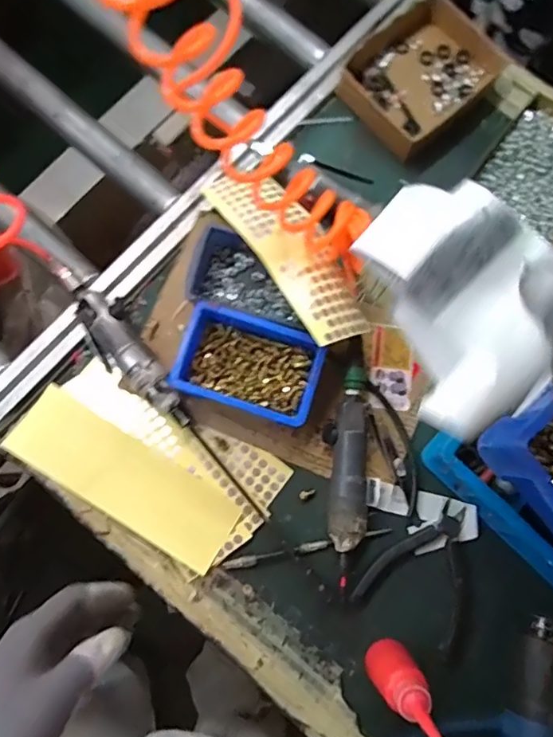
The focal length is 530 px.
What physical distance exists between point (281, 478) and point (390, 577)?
15.8cm

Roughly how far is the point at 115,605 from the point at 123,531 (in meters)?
0.194

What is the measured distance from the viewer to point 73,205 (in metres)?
0.913

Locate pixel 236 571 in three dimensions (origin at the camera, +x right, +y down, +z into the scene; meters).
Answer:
(-0.044, 0.221, 0.573)

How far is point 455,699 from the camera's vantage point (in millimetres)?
544

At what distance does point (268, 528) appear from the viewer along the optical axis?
1.900ft

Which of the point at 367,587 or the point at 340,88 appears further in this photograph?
the point at 340,88

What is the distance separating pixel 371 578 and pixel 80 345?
1.384 ft

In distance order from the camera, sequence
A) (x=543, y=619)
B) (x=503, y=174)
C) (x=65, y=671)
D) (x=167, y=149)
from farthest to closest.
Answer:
(x=167, y=149), (x=503, y=174), (x=543, y=619), (x=65, y=671)

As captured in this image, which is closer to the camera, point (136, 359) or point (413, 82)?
point (136, 359)

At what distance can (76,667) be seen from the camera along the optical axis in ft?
1.109

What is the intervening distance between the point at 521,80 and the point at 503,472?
20.62 inches

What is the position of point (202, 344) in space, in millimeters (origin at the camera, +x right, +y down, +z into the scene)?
(-82, -26, 593)

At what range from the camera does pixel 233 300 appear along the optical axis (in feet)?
2.004

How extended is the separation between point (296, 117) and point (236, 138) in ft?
0.857

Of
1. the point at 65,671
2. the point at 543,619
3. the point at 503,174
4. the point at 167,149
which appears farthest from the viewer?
the point at 167,149

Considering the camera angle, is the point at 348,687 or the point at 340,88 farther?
the point at 340,88

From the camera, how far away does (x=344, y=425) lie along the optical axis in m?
0.571

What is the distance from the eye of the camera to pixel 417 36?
0.694m

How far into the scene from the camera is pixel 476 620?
56.2 cm

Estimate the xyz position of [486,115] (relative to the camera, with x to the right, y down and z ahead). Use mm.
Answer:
(271, -326, 694)

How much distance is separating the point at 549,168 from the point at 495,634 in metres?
0.542

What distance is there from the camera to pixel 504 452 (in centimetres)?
48.6
